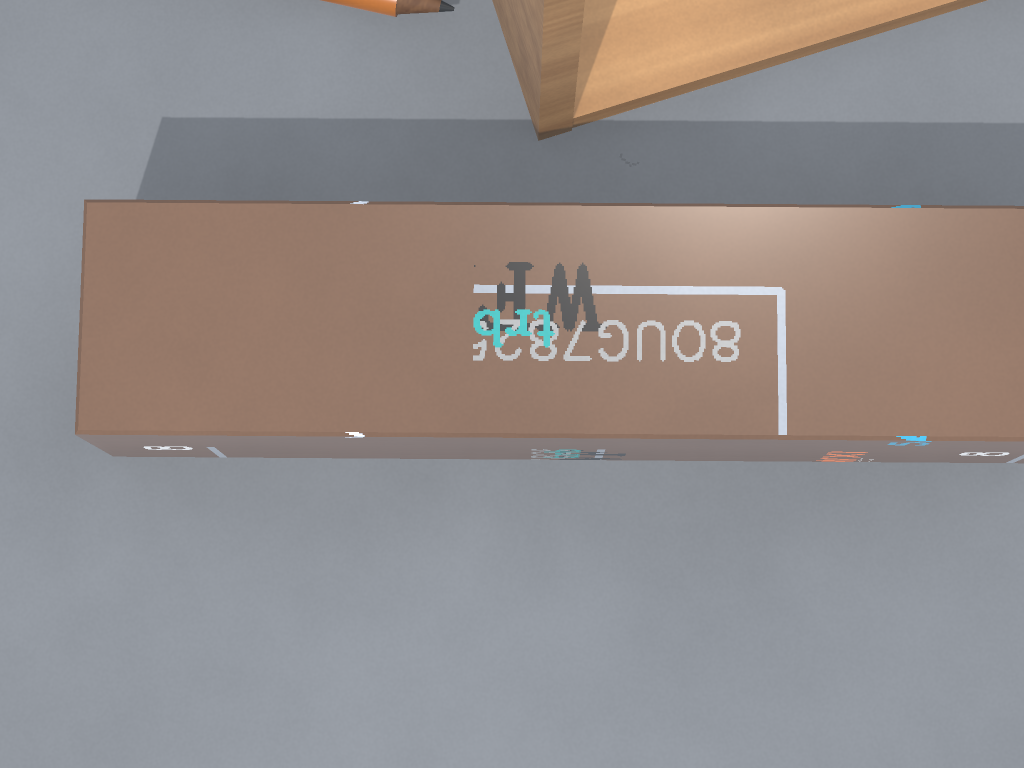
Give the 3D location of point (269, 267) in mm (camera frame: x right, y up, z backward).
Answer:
(-48, 23, -394)

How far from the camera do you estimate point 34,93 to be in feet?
1.444

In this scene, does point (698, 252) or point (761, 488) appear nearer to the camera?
point (698, 252)

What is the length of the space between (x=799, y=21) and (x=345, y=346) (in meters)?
0.126

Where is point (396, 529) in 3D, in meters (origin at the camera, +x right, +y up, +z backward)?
(-0.025, -0.031, -0.426)

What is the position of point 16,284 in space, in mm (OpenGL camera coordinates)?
(-107, 22, -434)

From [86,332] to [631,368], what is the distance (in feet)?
0.350

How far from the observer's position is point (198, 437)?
0.393 m

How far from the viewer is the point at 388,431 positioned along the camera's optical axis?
0.389 m

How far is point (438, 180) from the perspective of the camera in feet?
1.434

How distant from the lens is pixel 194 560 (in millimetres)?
425

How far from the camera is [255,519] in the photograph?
426 millimetres

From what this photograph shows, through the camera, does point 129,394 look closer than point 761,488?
Yes

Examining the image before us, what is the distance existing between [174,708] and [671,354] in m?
0.129

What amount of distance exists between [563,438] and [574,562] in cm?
4.4

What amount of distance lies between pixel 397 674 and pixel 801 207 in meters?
0.128

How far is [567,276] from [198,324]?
7.3 cm

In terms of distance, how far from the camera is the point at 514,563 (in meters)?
0.425

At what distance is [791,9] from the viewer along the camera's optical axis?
0.435 m

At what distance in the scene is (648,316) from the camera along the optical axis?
0.392m
